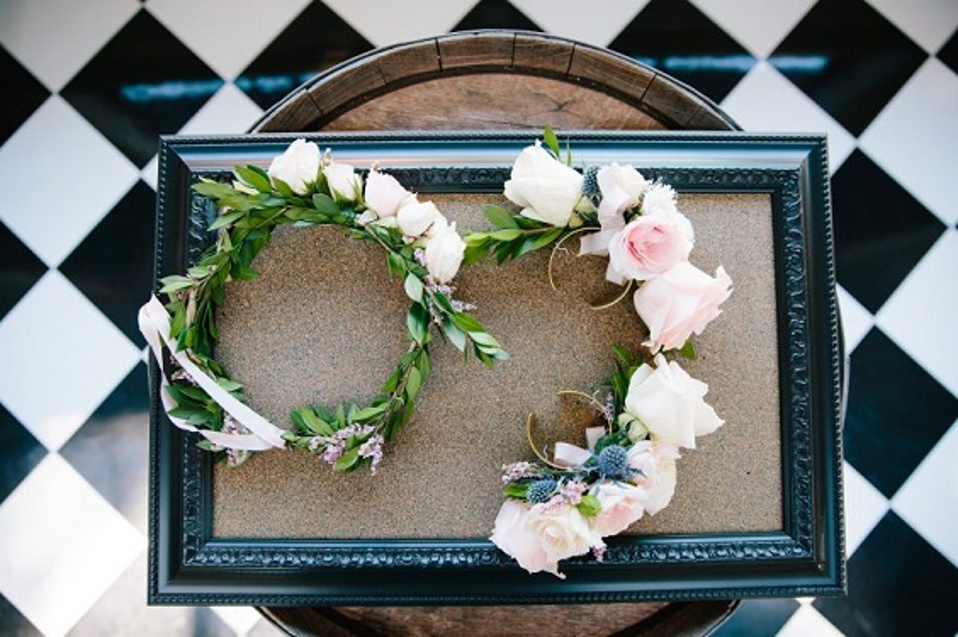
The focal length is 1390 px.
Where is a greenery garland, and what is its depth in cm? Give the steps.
Position in the image: (360, 221)
Edges: (289, 445), (350, 167)
Apparent span = √((350 − 289)² + (445 − 167)²) = 285 px
Physical span ≈ 26.1 cm
Depth = focal length × physical span / apparent span = 1390 × 26.1 / 285 = 127.3 cm
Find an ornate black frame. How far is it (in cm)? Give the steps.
Position in the image: (479, 561)
Edges: (153, 469), (841, 347)
Apparent span = √((841 − 153)² + (469 − 347)²) = 699 px
Physical span ≈ 65.9 cm
Depth = focal length × physical span / apparent span = 1390 × 65.9 / 699 = 131.0 cm
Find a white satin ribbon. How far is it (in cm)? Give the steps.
Position in the image: (214, 391)
Edges: (140, 308), (260, 450)
Apparent span = √((260 − 140)² + (450 − 308)²) = 186 px
Physical span ≈ 17.2 cm
Depth = focal length × physical span / apparent span = 1390 × 17.2 / 186 = 128.5 cm
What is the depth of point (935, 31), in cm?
177.4
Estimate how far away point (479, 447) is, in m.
1.308
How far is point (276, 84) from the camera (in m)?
1.755
